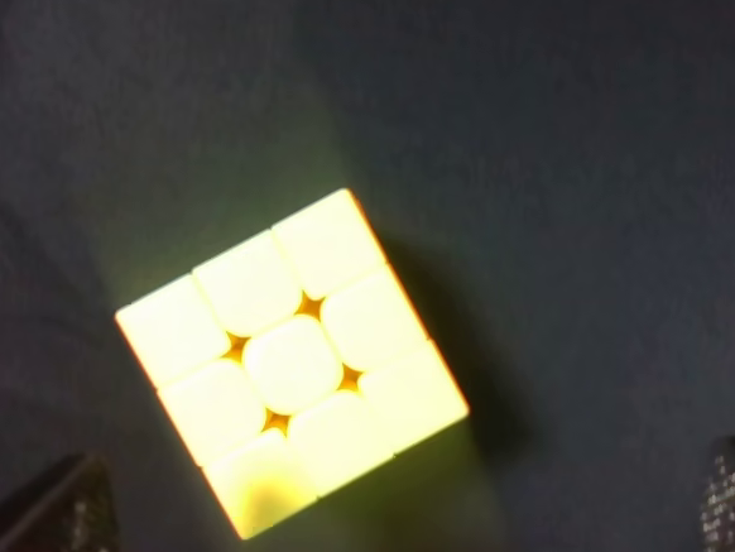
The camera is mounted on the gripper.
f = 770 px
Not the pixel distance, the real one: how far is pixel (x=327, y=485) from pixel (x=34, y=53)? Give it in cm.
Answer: 14.5 centimeters.
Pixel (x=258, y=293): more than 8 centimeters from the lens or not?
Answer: Yes.
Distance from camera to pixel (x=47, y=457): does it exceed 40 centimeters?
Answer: No.
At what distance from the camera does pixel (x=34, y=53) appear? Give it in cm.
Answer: 21.7 centimeters.
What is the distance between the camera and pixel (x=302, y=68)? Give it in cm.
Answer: 22.1 centimeters.
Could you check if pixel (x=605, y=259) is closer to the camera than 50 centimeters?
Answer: Yes.
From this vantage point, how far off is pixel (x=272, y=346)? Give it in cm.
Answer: 16.4 centimeters.
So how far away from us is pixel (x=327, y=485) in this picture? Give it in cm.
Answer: 16.5 centimeters.
